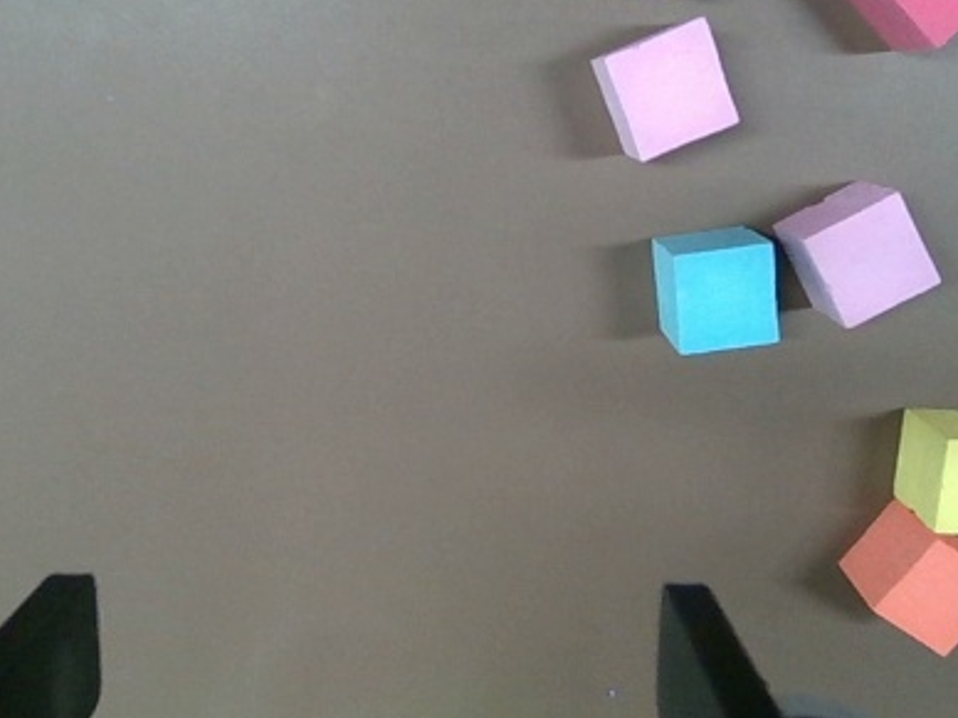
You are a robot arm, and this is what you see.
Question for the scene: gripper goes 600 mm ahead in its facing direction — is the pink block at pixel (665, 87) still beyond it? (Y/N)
N
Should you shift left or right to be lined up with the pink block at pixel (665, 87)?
right
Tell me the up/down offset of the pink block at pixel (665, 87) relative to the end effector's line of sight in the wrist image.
up: 132 mm
